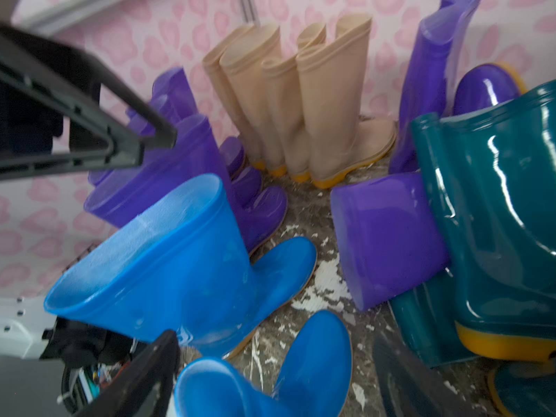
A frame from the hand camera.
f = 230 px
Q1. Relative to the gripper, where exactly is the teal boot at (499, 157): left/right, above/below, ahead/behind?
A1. 27.4 centimetres to the right, 1.4 centimetres up, 22.0 centimetres forward

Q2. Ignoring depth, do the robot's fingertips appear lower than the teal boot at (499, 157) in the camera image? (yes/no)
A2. yes

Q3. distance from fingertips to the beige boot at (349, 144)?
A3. 44.8 centimetres

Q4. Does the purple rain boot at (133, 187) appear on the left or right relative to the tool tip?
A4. left

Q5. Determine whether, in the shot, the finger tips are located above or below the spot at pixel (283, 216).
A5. below

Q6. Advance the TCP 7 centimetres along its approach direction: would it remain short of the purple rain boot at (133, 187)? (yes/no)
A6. yes

